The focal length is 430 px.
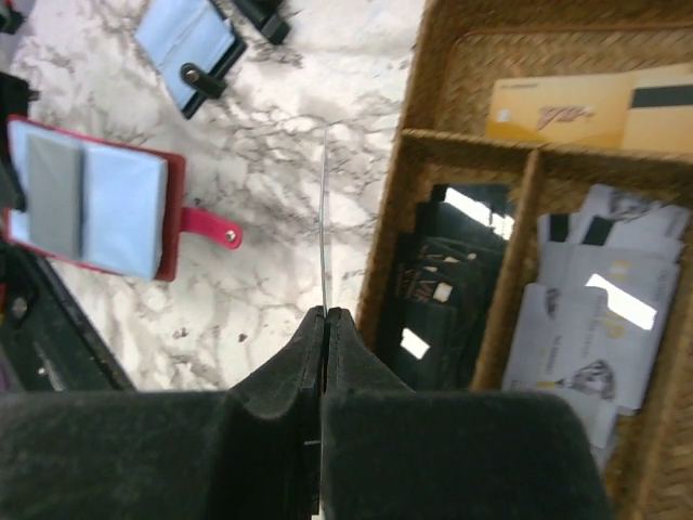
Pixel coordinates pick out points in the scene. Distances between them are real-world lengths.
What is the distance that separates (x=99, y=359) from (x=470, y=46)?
51.3cm

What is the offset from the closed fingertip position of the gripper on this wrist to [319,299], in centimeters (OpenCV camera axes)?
(-2.0, 1.1, 21.1)

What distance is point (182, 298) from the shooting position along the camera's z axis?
439 mm

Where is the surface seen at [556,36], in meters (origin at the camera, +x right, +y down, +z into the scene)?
(0.140, -0.154, 0.285)

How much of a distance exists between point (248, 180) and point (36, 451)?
398 millimetres

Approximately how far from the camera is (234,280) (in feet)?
1.337

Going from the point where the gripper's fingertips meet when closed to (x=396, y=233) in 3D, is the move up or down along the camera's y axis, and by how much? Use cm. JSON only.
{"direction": "up", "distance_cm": 4.1}

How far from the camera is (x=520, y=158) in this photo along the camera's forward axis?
0.255 metres

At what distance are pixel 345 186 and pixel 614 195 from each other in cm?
19.5

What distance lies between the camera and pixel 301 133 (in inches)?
15.15

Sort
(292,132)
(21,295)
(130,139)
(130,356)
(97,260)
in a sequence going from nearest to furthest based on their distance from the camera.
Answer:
1. (97,260)
2. (292,132)
3. (130,356)
4. (130,139)
5. (21,295)

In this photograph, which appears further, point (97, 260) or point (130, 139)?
point (130, 139)

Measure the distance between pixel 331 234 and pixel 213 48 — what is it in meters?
0.247

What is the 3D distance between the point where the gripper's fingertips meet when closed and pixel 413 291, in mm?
159

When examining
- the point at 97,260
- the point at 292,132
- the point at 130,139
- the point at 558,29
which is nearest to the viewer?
the point at 558,29

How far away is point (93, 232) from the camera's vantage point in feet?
1.055

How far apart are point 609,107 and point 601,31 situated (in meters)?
0.054

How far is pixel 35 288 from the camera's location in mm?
574

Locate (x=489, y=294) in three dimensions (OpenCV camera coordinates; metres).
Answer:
(0.092, 0.020, 0.278)

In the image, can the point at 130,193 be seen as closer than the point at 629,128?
No

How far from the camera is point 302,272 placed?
37.1 centimetres

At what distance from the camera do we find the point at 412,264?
11.95 inches

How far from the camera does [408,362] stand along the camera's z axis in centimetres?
29.6

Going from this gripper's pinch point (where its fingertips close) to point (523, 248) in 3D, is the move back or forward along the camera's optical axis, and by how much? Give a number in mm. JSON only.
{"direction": "forward", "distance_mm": 116}

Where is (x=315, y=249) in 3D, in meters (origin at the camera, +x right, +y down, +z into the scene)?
(-0.030, -0.012, 0.367)

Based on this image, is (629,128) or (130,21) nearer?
(629,128)

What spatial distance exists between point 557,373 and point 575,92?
180 millimetres
